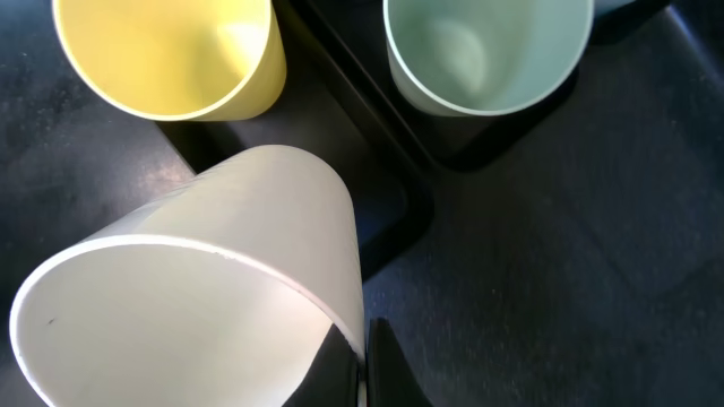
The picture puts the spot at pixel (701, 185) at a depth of nine inches.
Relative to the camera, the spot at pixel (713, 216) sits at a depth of nine inches.
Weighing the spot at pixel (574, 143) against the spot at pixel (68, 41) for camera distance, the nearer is the spot at pixel (68, 41).
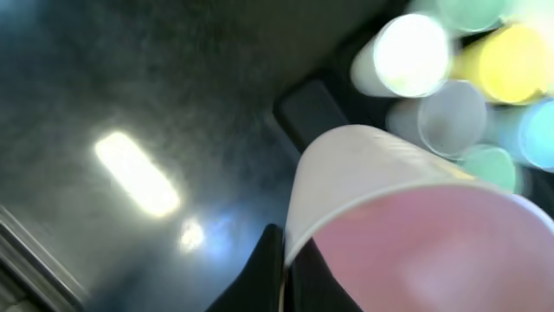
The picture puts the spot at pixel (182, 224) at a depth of thirteen inches.
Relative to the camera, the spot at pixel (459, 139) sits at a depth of eleven inches.
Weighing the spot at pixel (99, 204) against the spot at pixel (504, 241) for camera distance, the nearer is the spot at pixel (504, 241).
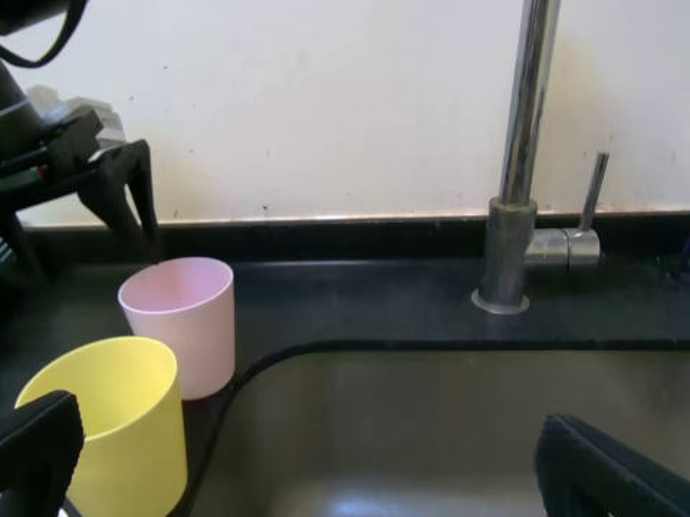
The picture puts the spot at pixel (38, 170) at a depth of ten inches.
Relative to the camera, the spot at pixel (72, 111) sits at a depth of twelve inches.
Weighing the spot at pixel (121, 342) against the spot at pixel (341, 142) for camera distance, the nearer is the spot at pixel (121, 342).
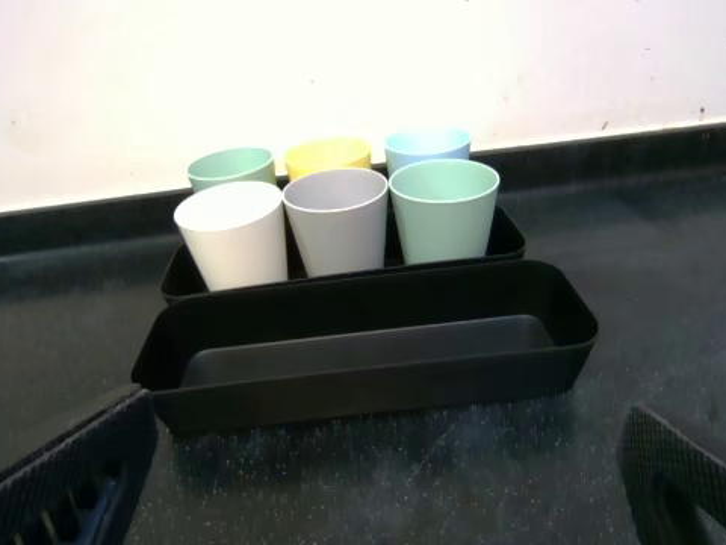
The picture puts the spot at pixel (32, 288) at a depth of seventeen inches.
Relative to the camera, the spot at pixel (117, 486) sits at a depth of four inches.
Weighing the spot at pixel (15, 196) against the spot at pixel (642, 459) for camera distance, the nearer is the spot at pixel (642, 459).
